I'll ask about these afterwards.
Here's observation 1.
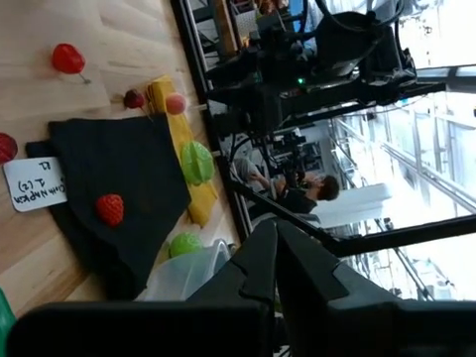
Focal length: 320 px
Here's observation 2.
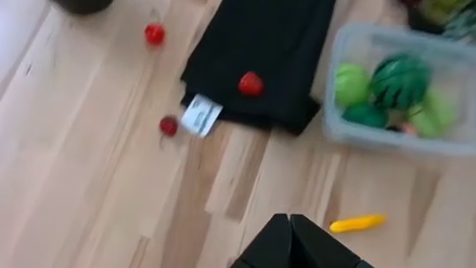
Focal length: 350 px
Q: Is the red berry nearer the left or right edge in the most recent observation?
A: left
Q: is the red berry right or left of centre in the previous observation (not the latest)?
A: left
